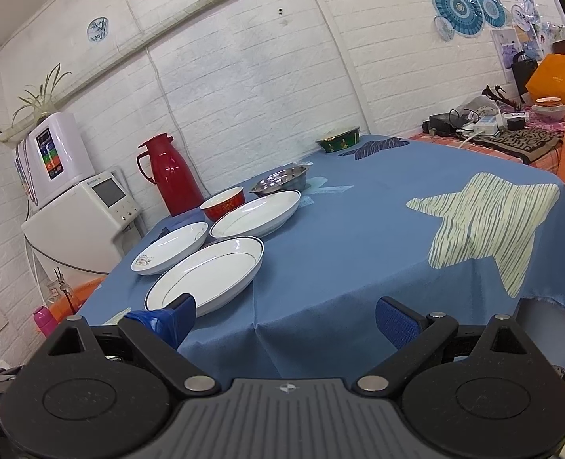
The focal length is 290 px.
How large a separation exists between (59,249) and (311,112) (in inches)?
43.07

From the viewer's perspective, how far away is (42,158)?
0.794 m

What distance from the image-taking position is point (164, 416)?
45 mm

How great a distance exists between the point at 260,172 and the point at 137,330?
1.060 m

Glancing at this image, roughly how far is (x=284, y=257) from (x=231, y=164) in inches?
30.68

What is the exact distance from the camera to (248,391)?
0.177 feet

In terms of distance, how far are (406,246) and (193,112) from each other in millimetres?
968

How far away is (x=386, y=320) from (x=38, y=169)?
3.944 ft

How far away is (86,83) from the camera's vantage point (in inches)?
35.32

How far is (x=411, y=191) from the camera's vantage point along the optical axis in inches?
16.70

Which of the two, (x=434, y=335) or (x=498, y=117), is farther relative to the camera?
(x=498, y=117)

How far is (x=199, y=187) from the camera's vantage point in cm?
110.8

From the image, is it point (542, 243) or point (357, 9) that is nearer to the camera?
point (542, 243)

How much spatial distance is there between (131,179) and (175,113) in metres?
0.319

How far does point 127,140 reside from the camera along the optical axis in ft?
3.350

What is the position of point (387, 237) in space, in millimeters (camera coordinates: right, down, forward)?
(124, 9, 335)

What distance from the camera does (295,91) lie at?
1.015 m

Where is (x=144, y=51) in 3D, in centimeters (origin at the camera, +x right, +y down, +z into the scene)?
(-54.1, -68.8, 90.6)

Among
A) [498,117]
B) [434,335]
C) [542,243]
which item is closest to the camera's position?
[434,335]

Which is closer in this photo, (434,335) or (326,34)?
(434,335)

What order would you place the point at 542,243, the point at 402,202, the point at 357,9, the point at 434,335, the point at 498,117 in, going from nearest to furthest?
1. the point at 434,335
2. the point at 542,243
3. the point at 402,202
4. the point at 498,117
5. the point at 357,9

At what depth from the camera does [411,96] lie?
3.410ft

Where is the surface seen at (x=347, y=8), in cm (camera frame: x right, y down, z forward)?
(25.0, -86.8, 90.2)
